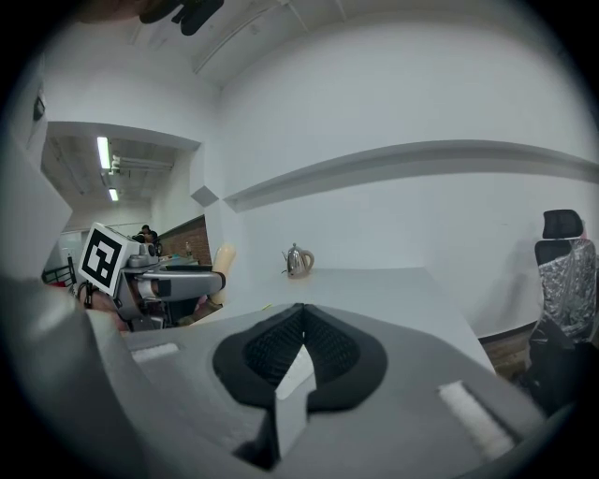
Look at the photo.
### Straight-line distance, the surface at (229, 153) to the surface at (187, 182)?
1379 mm

### Tell me the distance between the camera and the surface at (236, 263).
1393 mm

### Estimate the camera's range to the surface at (297, 322).
95 mm

### For this image, determine the depth of the surface at (213, 185).
1233 mm

### Let me know the depth of the surface at (389, 115).
580 mm

### does the surface at (229, 153) sit further than 500 mm away from the lens
Yes or no?
yes

### Tell me how far into the scene the surface at (294, 209) sits, measured from the camera.
1105 mm

### Compute the depth of the surface at (187, 182) in camera coordinates.
1894 mm

